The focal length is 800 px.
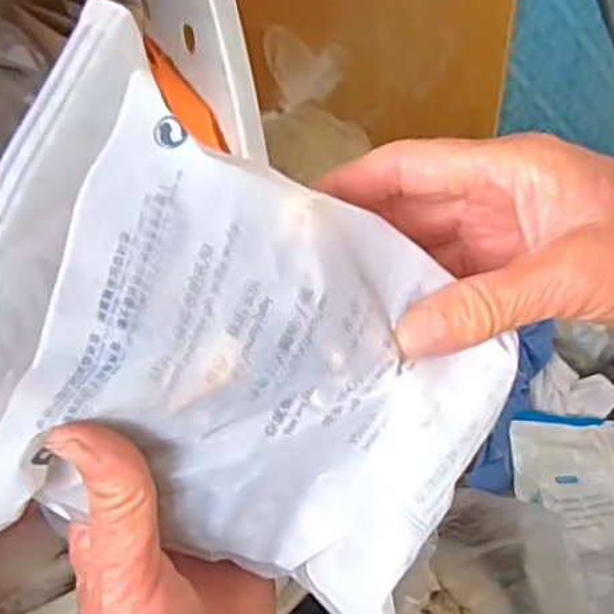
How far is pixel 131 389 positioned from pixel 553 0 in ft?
2.84

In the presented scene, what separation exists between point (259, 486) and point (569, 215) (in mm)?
138

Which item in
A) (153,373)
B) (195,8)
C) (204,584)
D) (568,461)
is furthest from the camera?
(568,461)

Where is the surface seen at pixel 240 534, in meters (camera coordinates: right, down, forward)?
(-0.024, 0.082, 0.278)

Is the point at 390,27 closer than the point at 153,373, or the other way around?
the point at 153,373

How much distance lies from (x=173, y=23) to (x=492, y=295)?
321 millimetres

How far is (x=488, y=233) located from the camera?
0.30 m

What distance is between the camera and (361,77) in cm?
83.1

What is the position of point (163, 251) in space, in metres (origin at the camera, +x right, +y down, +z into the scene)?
(-0.044, -0.016, 0.251)

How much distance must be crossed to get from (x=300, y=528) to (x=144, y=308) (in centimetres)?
9.8

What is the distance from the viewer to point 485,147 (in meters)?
0.28

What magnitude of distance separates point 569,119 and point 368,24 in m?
0.43

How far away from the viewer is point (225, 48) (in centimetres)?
46.2

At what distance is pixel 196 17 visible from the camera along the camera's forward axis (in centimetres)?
47.3

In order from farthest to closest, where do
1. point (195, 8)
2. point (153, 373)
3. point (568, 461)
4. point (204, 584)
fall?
point (568, 461)
point (195, 8)
point (204, 584)
point (153, 373)

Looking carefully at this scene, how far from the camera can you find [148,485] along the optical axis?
252 mm

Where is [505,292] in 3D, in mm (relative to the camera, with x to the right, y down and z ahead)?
(64, -4, 259)

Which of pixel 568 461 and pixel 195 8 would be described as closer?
pixel 195 8

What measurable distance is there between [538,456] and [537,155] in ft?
1.92

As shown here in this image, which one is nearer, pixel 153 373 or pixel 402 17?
pixel 153 373

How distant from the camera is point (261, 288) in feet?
0.83

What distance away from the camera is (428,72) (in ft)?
2.91

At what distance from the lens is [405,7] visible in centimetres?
81.0
